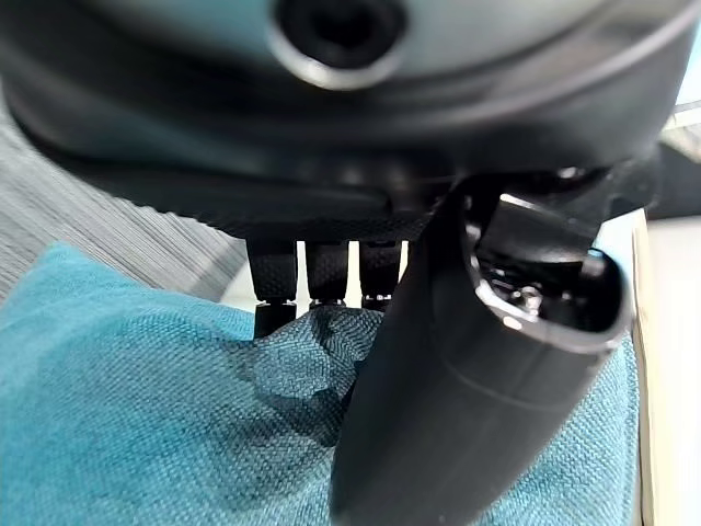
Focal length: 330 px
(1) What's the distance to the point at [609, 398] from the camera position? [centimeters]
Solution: About 10.0 centimeters
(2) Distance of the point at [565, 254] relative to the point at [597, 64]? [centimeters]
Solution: About 3.3 centimeters
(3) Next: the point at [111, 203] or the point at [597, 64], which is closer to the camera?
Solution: The point at [597, 64]
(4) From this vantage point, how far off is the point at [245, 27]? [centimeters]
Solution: About 4.4 centimeters
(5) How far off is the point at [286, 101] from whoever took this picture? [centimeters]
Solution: About 5.2 centimeters
